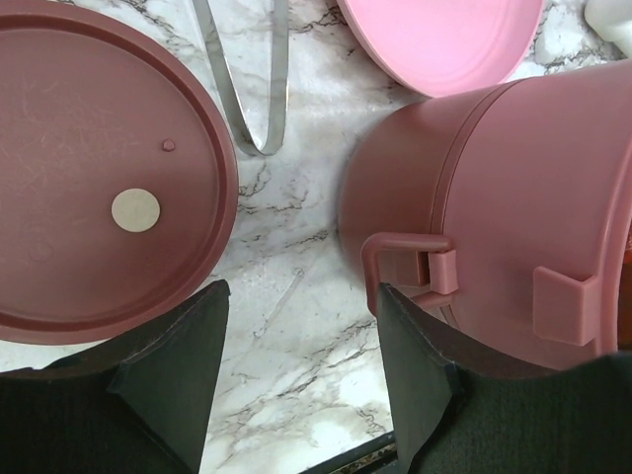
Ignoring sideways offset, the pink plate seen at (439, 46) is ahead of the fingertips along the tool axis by 20.2 cm.
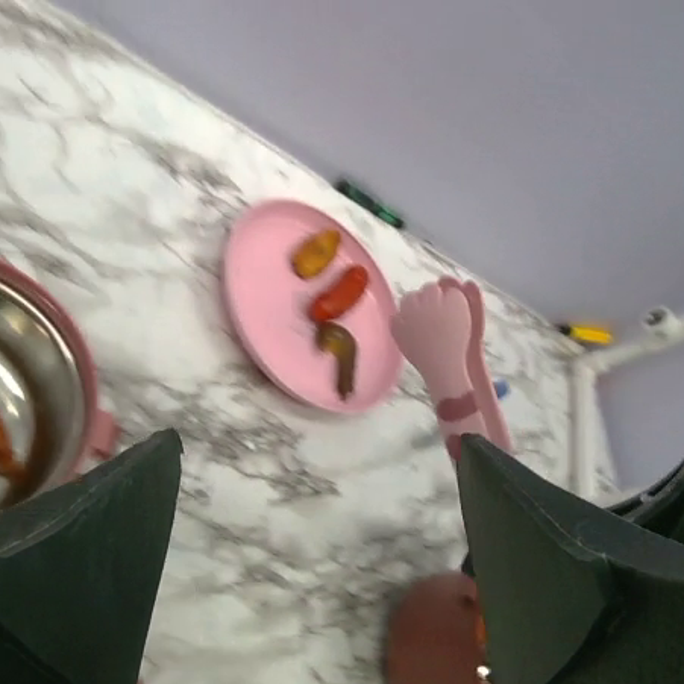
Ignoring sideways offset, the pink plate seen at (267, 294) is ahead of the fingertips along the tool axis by 29.0 cm.
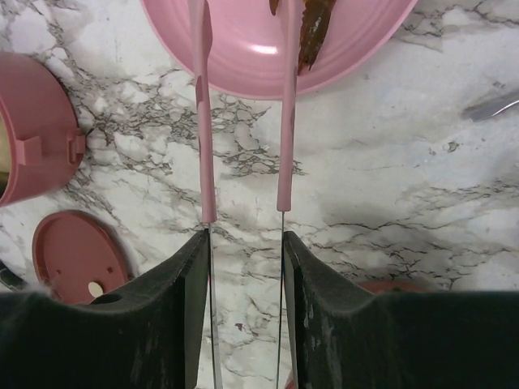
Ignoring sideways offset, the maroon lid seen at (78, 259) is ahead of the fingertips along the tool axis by 9.8 cm.
